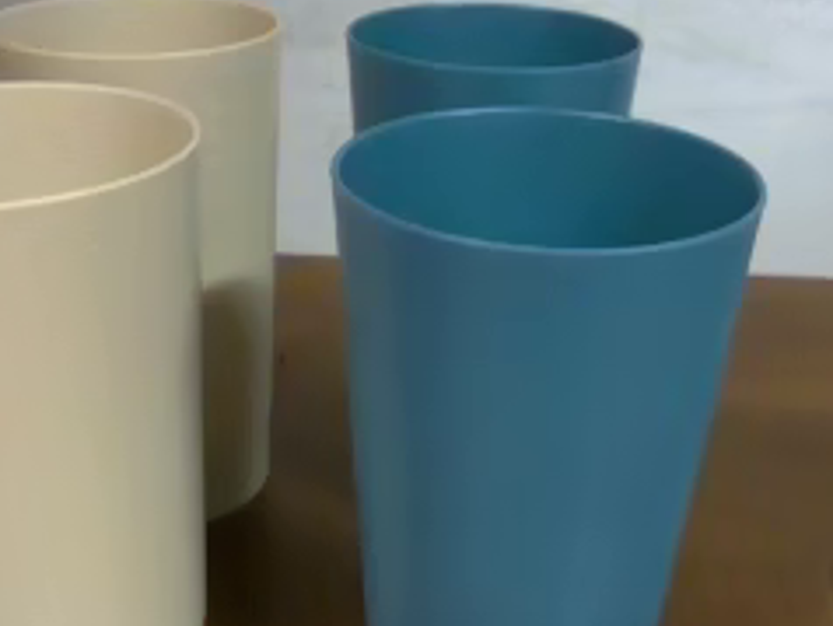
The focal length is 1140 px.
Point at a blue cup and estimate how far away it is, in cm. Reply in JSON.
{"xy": [484, 183], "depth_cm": 27.7}
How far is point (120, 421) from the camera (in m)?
0.251
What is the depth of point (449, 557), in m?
0.248
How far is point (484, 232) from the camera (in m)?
0.282
